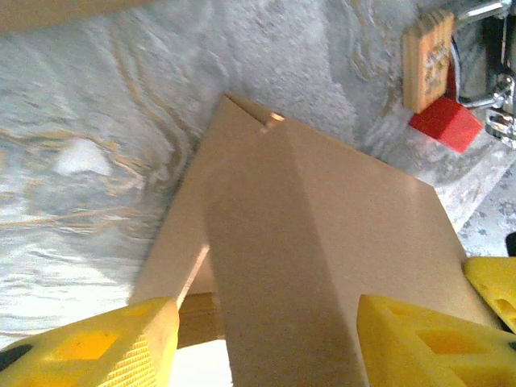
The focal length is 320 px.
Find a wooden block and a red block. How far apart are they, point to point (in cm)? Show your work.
Wooden block: pixel (427, 40), depth ≈ 19.0 cm
Red block: pixel (447, 121), depth ≈ 23.7 cm
Offset across the image ≈ 5.5 cm
Depth offset = 23.7 - 19.0 = 4.7 cm
Distance = sqrt(offset across the image^2 + depth offset^2) = sqrt(5.5^2 + 4.7^2) = 7.2 cm
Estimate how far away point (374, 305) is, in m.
0.080
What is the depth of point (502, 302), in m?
0.201
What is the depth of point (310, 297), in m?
0.095
